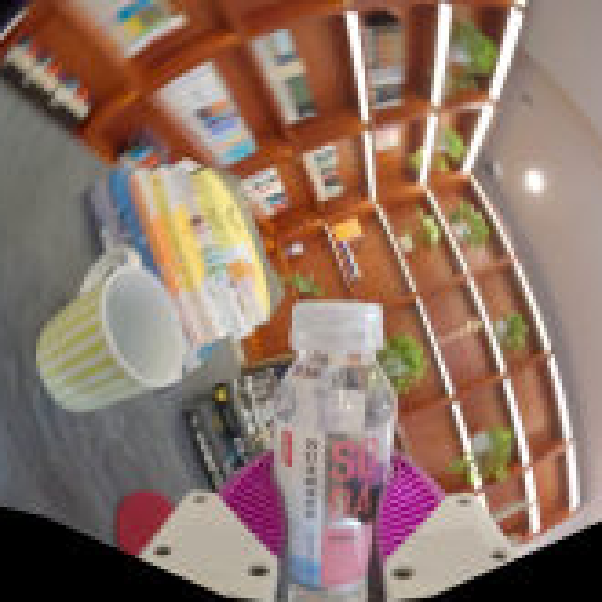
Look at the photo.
### The spot at pixel (x=224, y=348) and the spot at pixel (x=461, y=498): which is further from the camera? Reply in plain English.
That's the spot at pixel (x=224, y=348).

### Please report the distance between the lens and the spot at pixel (x=512, y=286). In metres, please. Reply in plain English.
Its depth is about 2.15 m.

### the depth at the spot at pixel (x=505, y=279) (metres)? Reply in plain English.
I'd say 2.18 m.

